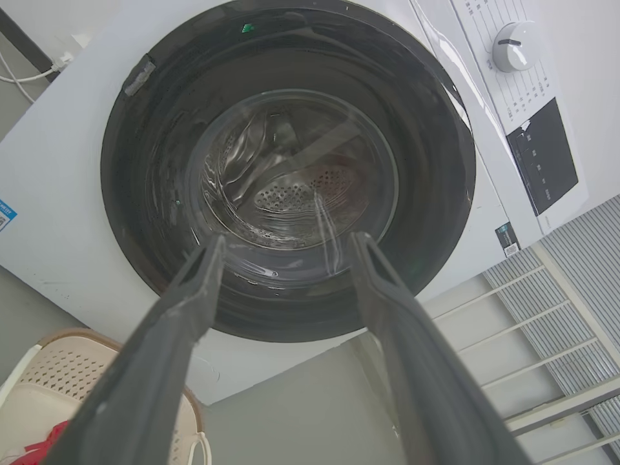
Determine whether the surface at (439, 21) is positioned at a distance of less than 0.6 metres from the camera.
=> Yes.
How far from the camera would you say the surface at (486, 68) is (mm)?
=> 399 millimetres.
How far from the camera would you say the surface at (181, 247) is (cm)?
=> 47.5 centimetres.
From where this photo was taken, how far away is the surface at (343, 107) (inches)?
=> 16.0 inches.
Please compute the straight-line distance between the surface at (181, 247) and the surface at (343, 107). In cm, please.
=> 30.5 centimetres.
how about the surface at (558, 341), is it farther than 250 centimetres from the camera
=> No.
